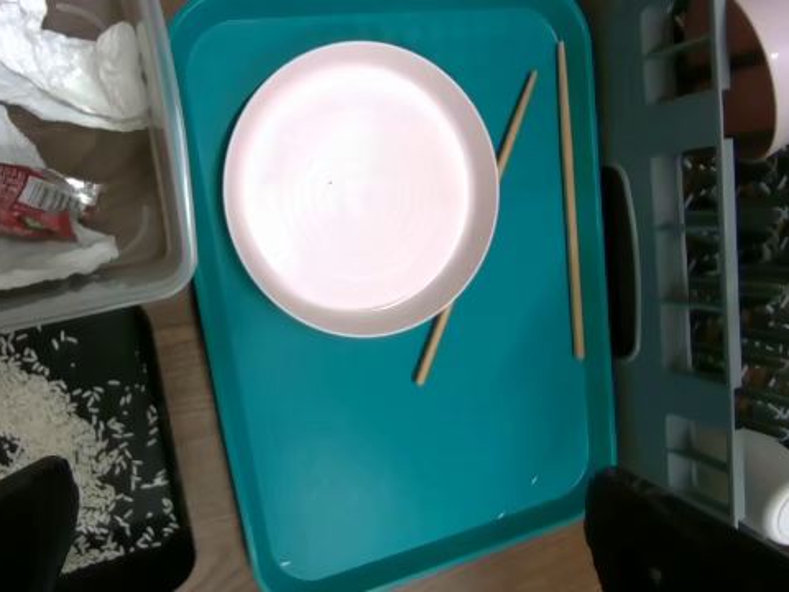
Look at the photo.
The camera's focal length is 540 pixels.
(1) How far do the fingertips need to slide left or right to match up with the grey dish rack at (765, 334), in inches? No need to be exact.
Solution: It comes to 13 inches right.
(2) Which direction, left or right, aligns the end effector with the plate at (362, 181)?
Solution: Right for the plate at (362, 181).
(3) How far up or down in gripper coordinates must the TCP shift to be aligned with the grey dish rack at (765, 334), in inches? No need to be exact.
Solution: Shift 5 inches down.
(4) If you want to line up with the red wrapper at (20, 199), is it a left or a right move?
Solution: My answer: left.
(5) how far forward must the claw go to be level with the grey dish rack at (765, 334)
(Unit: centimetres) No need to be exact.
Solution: It's 28 centimetres.
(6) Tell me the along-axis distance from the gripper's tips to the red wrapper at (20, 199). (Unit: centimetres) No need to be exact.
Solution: 20 centimetres in the pointing direction.
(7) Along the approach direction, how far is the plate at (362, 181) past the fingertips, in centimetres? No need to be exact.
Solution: 28 centimetres ahead.
